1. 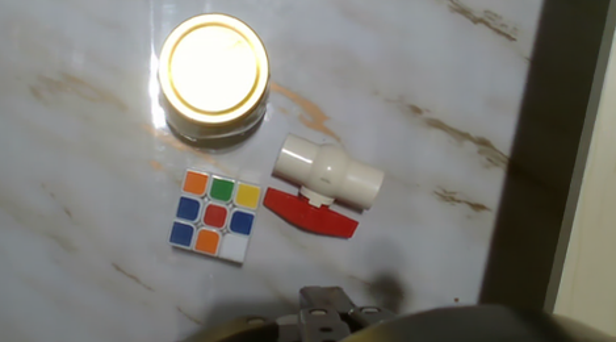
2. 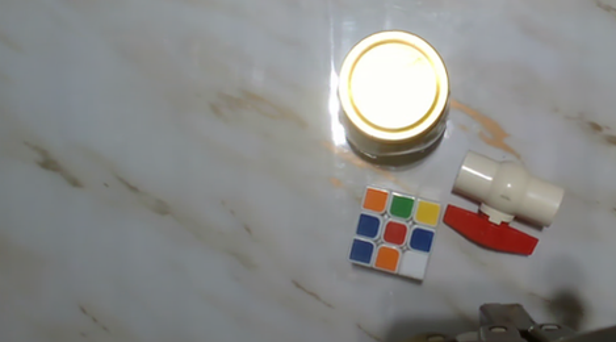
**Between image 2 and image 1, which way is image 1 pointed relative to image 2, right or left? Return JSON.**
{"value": "right"}

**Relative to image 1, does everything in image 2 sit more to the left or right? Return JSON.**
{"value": "right"}

